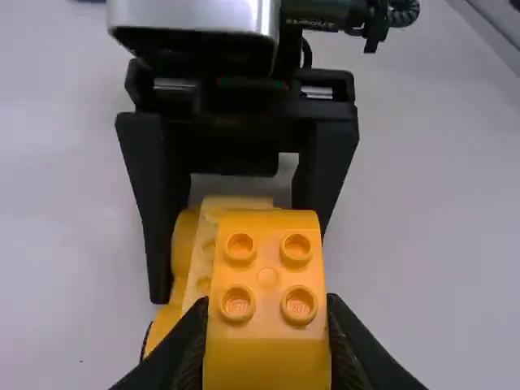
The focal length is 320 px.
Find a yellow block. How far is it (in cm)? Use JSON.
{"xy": [266, 335], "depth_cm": 8.2}
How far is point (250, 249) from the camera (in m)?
0.10
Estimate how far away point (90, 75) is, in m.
0.27
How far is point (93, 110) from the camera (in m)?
0.24
